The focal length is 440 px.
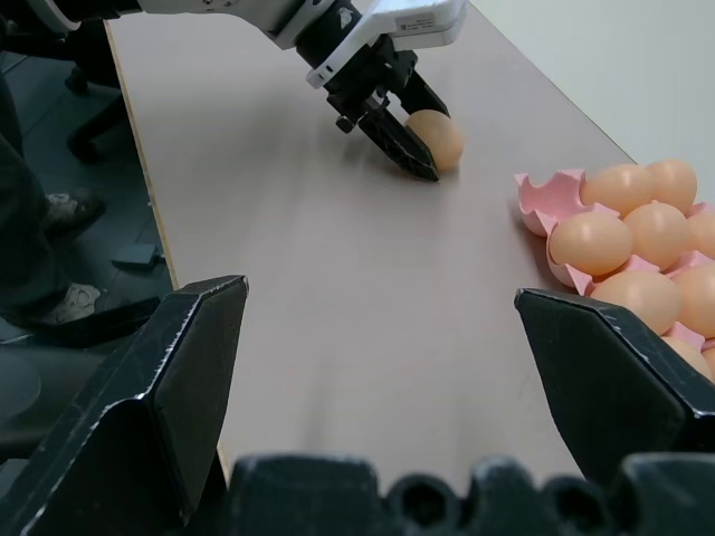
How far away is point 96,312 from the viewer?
1.018m

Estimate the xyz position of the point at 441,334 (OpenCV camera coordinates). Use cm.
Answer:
(5.3, 4.1, 26.2)

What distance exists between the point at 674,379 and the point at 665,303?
21.5 centimetres

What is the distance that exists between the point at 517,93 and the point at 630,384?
0.409 m

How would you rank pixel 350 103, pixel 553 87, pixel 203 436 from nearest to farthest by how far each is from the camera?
pixel 203 436
pixel 350 103
pixel 553 87

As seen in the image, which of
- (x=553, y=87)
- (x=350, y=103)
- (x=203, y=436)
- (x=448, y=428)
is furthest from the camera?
(x=553, y=87)

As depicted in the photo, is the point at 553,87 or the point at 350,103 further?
the point at 553,87

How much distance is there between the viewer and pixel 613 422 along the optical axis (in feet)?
0.228

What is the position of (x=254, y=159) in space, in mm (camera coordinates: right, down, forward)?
(-73, -79, 327)

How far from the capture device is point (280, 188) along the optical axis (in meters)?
0.314

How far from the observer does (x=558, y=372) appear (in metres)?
0.087

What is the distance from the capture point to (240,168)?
32.0 centimetres

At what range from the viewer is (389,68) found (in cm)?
28.7

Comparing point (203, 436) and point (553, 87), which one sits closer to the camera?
point (203, 436)

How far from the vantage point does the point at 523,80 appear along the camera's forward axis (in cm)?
42.8

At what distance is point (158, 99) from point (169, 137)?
5.0 centimetres

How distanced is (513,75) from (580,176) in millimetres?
171

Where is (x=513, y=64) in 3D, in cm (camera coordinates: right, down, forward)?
(16.4, -20.5, 44.4)

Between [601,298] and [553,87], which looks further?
[553,87]

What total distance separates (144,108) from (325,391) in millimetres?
267

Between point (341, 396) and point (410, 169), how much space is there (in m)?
0.178

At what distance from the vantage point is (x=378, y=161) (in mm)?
341

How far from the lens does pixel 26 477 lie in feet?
0.158
